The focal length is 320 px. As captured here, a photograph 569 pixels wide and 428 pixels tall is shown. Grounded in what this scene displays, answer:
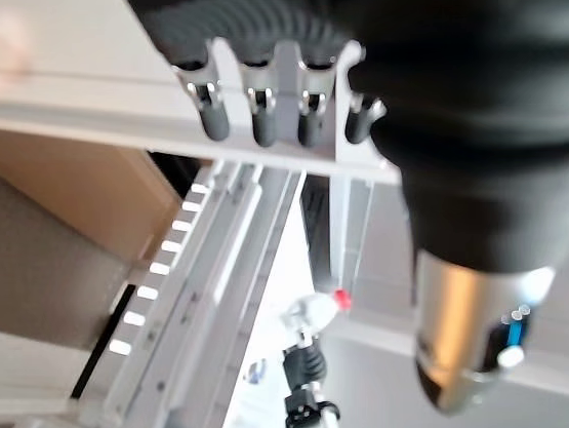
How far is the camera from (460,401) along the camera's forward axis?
9.6 centimetres

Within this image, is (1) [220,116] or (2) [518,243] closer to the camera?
(2) [518,243]

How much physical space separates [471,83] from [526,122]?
11mm

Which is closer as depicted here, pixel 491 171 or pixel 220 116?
pixel 491 171

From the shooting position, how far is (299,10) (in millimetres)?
72

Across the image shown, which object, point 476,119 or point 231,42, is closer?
point 476,119

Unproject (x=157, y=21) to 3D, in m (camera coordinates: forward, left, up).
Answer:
(0.085, 0.031, 0.047)

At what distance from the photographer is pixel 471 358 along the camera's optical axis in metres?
0.084

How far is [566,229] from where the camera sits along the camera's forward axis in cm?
6.0

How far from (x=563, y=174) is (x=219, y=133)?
0.154 metres

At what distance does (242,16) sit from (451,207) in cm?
6.3

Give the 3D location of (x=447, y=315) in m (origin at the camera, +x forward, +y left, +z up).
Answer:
(0.080, -0.042, -0.026)

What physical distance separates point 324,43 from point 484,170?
5.7 centimetres

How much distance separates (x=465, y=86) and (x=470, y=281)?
0.043 metres

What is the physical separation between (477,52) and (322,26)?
0.039m

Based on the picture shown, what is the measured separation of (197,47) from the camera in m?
0.102

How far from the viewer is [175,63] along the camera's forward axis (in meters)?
0.116

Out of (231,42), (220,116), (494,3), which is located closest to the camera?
(494,3)

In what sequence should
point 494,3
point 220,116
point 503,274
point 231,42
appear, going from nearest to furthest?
1. point 494,3
2. point 503,274
3. point 231,42
4. point 220,116

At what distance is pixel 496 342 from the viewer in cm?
7.9

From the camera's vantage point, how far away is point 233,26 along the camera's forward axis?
0.084m

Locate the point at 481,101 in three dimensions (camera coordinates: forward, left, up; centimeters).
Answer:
(5.0, -3.1, 1.8)

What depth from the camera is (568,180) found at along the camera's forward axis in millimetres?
53
